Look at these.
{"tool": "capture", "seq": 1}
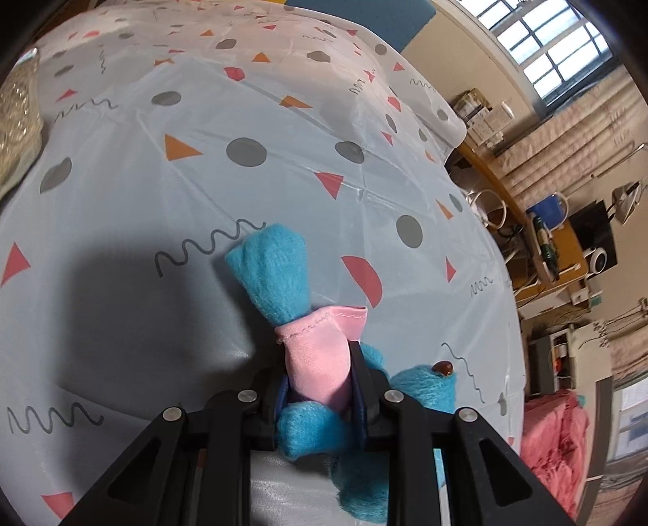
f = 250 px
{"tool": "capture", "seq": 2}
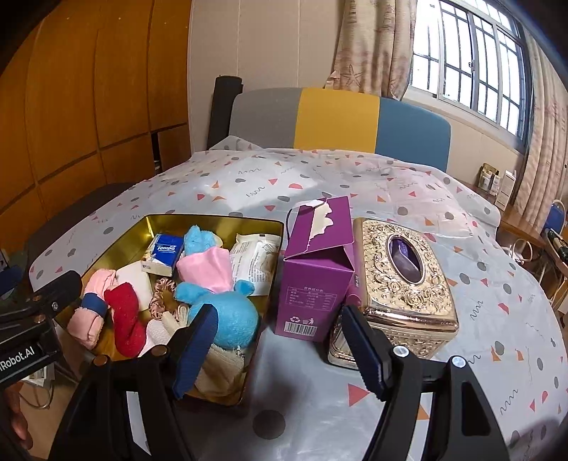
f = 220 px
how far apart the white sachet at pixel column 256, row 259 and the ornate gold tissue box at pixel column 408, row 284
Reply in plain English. The real-world distance between the white sachet at pixel column 256, row 259 and the ornate gold tissue box at pixel column 408, row 284 is approximately 196 mm.
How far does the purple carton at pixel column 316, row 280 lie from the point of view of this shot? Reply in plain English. The range from the camera to the purple carton at pixel column 316, row 280 is 182 mm.
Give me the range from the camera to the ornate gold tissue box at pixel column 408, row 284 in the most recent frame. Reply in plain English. Relative to the camera, the ornate gold tissue box at pixel column 408, row 284 in the most recent frame sits at a depth of 179 mm.
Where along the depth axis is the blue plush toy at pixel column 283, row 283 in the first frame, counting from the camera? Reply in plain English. The distance between the camera and the blue plush toy at pixel column 283, row 283 in the first frame comes out to 105 mm.
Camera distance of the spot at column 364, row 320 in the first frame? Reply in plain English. The distance between the lens and the spot at column 364, row 320 in the first frame is 121 mm.
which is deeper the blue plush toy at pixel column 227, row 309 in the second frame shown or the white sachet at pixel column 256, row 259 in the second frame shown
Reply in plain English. Out of the blue plush toy at pixel column 227, row 309 in the second frame shown and the white sachet at pixel column 256, row 259 in the second frame shown, the one further from the camera is the white sachet.
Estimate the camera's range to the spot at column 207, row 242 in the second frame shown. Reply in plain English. The camera sees the spot at column 207, row 242 in the second frame shown at a depth of 265 mm.
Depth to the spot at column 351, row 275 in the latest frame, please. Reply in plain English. From the lens, the spot at column 351, row 275 in the latest frame is about 174 mm away.
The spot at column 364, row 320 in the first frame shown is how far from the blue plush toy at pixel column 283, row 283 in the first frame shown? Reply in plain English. The straight-line distance between the blue plush toy at pixel column 283, row 283 in the first frame shown and the spot at column 364, row 320 in the first frame shown is 45 mm.
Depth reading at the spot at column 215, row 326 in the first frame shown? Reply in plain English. In camera coordinates, the spot at column 215, row 326 in the first frame shown has a depth of 112 mm.
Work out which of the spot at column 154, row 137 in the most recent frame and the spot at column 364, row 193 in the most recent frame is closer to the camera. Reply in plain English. Comparing the spot at column 154, row 137 in the most recent frame with the spot at column 364, row 193 in the most recent frame, the nearer to the camera is the spot at column 364, row 193 in the most recent frame.
